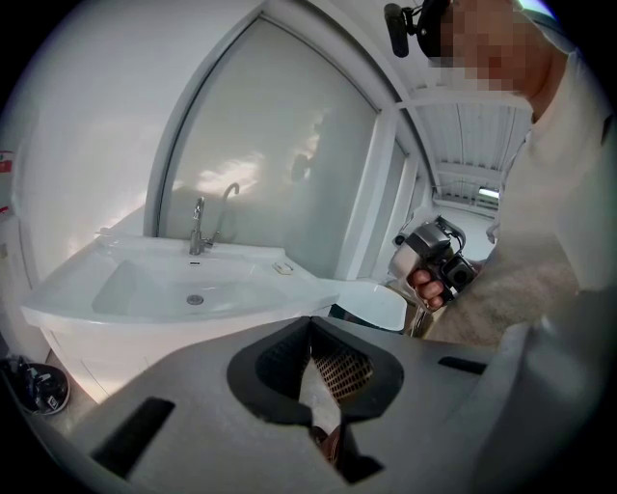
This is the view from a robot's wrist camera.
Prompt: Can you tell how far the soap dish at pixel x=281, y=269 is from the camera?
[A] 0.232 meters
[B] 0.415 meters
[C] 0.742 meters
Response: C

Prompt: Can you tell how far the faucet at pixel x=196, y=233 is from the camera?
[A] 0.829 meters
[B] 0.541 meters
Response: B

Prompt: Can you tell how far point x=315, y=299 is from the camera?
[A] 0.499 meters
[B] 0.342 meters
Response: A

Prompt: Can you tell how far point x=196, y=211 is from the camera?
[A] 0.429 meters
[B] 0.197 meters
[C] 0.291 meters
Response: A

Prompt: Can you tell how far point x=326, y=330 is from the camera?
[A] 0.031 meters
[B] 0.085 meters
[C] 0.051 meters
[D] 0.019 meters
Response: B

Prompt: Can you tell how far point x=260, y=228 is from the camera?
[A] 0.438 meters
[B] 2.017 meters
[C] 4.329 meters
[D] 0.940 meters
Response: D

